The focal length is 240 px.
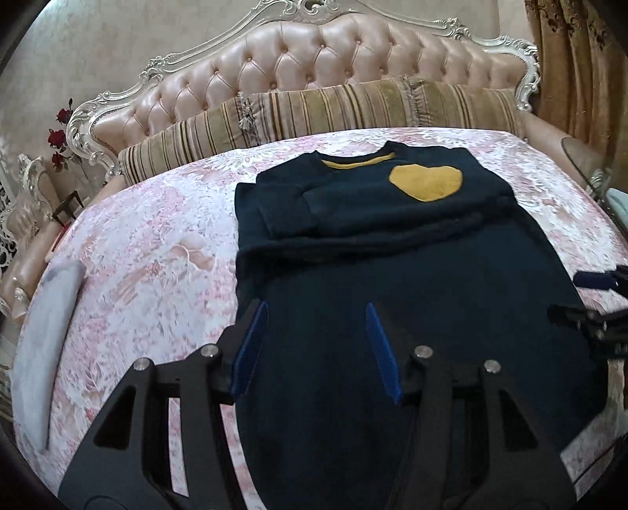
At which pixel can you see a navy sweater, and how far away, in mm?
(393,251), 218 mm

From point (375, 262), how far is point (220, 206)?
23.3 cm

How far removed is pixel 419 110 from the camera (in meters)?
0.67

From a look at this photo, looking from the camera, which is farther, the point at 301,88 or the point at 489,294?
the point at 301,88

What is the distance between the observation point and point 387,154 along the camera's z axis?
35.1cm

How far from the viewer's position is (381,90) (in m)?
0.63

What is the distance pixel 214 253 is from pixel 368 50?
861mm

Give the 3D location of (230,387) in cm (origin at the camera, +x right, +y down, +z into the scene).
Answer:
(-2.8, 4.6, 6.5)

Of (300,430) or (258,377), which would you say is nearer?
(300,430)

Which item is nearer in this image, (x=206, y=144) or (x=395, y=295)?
(x=395, y=295)

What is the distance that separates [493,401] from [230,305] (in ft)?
0.71

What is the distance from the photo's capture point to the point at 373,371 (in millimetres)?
152

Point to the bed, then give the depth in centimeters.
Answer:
[157,243], 29.2 centimeters

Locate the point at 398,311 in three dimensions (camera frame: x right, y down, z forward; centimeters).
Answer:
(6.4, 5.2, 18.1)

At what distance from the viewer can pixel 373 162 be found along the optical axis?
337 mm

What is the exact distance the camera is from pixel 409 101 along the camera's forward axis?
63.9 centimetres

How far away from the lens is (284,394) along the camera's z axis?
5.73 inches

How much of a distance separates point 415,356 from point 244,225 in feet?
0.73

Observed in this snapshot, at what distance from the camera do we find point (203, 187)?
376 millimetres
